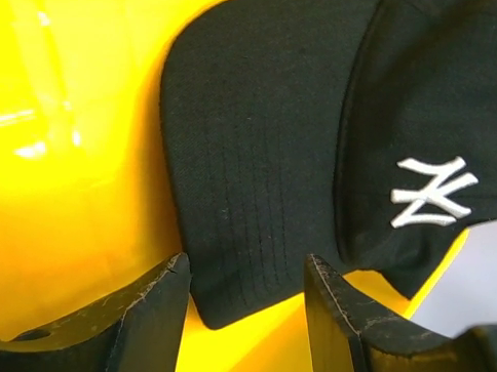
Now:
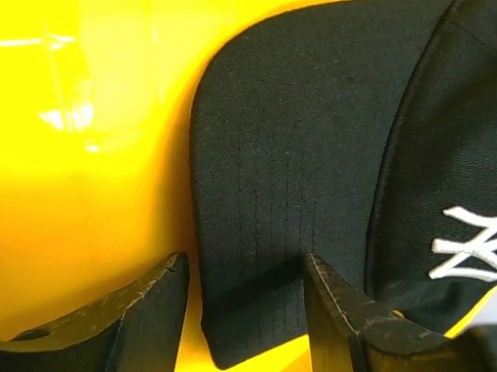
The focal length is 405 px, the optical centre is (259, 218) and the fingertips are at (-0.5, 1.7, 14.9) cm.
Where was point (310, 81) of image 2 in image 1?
[266, 54]
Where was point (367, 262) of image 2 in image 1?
[336, 220]
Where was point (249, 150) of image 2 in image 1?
[213, 117]
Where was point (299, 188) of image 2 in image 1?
[263, 150]
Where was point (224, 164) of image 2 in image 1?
[192, 131]
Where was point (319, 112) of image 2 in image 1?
[277, 81]
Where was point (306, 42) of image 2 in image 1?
[260, 20]
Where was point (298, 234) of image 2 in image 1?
[266, 192]
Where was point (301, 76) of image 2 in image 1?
[257, 50]
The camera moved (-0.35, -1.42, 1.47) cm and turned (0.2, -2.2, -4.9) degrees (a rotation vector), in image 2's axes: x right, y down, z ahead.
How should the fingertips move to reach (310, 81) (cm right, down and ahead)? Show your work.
Same point in image 1: (266, 54)
Lens distortion: small
Corrected for the turn = (266, 54) rotated by (-0.2, 2.2, 4.9) degrees = (295, 57)
Shift in y = 57 − 81 = -24 px
Pixels from centre = 57 − 218 = -161 px
Depth = (focal length × move down − pixels from centre × move ahead) / shift = (405 × (-1.42) − (-161) × 1.47) / (-24) = (-575.1 − (-236.67)) / (-24) = -338.43 / (-24) = 14.1 cm
Right of the camera = (x − centre x) × depth / focal length = (310 − 259) × 14.1 / 405 = 1.8 cm
Down from the camera = (y − centre y) × depth / focal length = (81 − 218) × 14.1 / 405 = -4.8 cm
From the fingertips = (right, down, depth) − fingertips = (1.8, -4.8, 14.1) − (-0.5, 1.7, 14.9) = (2.3, -6.5, -0.8) cm
If I closed now, would that point be between the fingertips? no
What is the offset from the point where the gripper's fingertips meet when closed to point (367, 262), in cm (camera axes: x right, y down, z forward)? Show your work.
Same point in image 1: (336, 220)
Lens distortion: small
Corrected for the turn = (336, 220) rotated by (-0.2, 2.2, 4.9) degrees = (352, 229)
Shift in y = 229 − 262 = -33 px
Pixels from centre = 229 − 218 = 11 px
Depth = (focal length × move down − pixels from centre × move ahead) / shift = (405 × (-1.42) − 11 × 1.47) / (-33) = (-575.1 − 16.17) / (-33) = -591.27 / (-33) = 17.9 cm
Right of the camera = (x − centre x) × depth / focal length = (367 − 259) × 17.9 / 405 = 4.8 cm
Down from the camera = (y − centre y) × depth / focal length = (262 − 218) × 17.9 / 405 = 1.9 cm
From the fingertips = (right, down, depth) − fingertips = (4.8, 1.9, 17.9) − (-0.5, 1.7, 14.9) = (5.3, 0.2, 3.0) cm
If I closed now, would that point be between the fingertips? no
